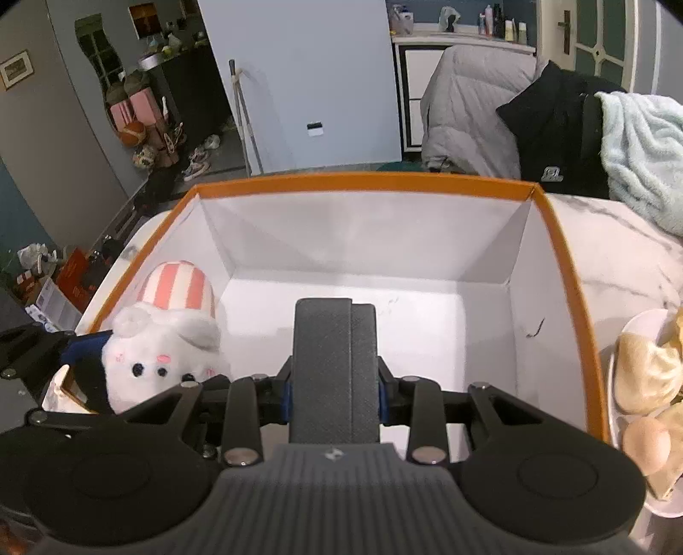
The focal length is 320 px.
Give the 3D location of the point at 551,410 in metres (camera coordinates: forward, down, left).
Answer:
(0.141, 0.069, -0.121)

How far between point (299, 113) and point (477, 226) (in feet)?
5.306

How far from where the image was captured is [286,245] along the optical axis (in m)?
0.299

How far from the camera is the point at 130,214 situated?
6.527 feet

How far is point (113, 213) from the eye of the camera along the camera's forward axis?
1.953 m

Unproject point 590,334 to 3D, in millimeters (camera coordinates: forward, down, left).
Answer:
(116, 22, -121)

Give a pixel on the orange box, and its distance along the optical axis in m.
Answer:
(363,182), 0.231 m

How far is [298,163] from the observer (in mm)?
1805

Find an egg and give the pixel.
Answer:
(646,445)

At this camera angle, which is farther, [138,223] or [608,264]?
[138,223]

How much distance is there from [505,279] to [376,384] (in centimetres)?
22.3

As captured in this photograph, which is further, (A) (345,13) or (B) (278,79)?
(B) (278,79)

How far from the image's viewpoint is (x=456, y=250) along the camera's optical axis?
26.0 cm

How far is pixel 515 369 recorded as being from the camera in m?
0.222

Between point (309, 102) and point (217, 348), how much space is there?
166.9cm

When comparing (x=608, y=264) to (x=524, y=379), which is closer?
(x=524, y=379)

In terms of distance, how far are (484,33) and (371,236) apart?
2.112 metres

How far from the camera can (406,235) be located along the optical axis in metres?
0.260

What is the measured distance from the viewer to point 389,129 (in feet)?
5.219
